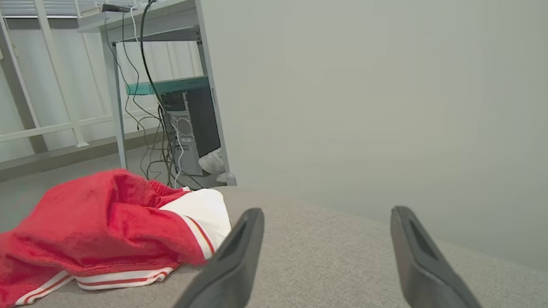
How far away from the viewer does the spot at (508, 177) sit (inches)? It's 19.1 in away.
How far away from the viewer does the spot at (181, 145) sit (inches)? It's 69.2 in away.
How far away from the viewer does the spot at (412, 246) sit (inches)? It's 3.2 in away.
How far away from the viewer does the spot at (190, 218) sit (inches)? It's 13.4 in away.
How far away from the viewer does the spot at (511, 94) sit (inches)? It's 17.9 in away.
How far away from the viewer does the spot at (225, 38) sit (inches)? It's 35.4 in away.
